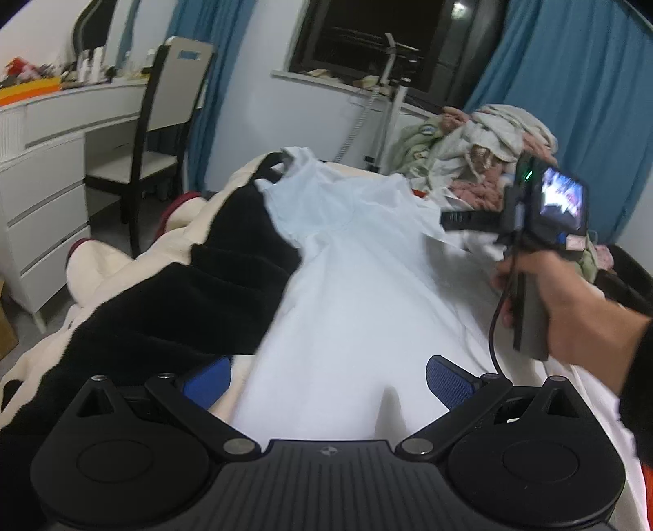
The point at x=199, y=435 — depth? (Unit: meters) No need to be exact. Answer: 0.06m from the camera.
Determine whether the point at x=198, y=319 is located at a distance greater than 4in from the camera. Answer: Yes.
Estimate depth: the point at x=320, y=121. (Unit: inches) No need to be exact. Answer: Its depth is about 57in.
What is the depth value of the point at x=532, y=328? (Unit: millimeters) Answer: Roughly 217mm.
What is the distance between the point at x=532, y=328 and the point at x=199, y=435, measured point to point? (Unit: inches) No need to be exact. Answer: Just about 10in.
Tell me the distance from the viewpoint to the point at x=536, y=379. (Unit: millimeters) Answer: Looks like 232mm.
